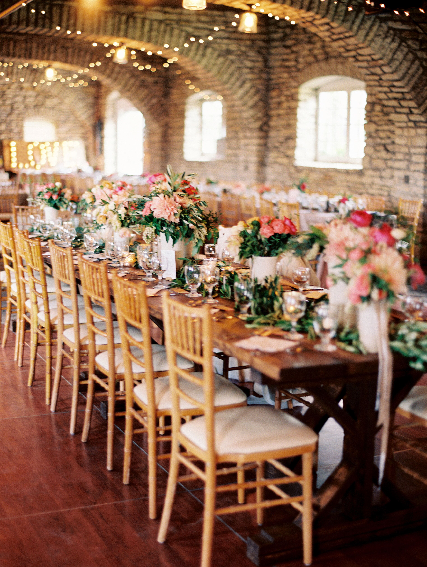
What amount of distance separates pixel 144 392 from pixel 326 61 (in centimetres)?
848

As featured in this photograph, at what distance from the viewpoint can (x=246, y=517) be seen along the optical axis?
8.98 ft

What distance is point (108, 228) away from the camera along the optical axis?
435cm

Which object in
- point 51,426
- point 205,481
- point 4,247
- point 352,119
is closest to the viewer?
point 205,481

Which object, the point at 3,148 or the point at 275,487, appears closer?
the point at 275,487

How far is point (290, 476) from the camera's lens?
243cm

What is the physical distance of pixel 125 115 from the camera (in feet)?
56.0

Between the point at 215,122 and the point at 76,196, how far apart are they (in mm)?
8234

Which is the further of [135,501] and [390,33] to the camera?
[390,33]

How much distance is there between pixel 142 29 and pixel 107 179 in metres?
2.64

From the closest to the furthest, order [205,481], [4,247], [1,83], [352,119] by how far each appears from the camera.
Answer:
[205,481] < [4,247] < [352,119] < [1,83]

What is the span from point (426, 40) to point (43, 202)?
224 inches

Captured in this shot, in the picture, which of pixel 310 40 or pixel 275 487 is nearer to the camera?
pixel 275 487

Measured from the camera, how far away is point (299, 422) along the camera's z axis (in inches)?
96.3

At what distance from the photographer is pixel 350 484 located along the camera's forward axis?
2.49m

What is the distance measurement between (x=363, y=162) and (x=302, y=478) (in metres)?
7.87

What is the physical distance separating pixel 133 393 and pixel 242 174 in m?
9.61

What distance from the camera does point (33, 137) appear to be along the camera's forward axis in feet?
62.8

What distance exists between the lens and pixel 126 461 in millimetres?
2955

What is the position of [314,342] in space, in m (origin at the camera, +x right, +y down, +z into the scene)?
(0.40, 0.23, 2.45)

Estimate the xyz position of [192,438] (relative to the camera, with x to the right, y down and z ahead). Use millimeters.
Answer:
(-78, 580, 2334)

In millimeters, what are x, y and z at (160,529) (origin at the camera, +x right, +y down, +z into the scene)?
(-215, 992, 2514)

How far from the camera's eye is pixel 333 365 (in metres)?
2.21
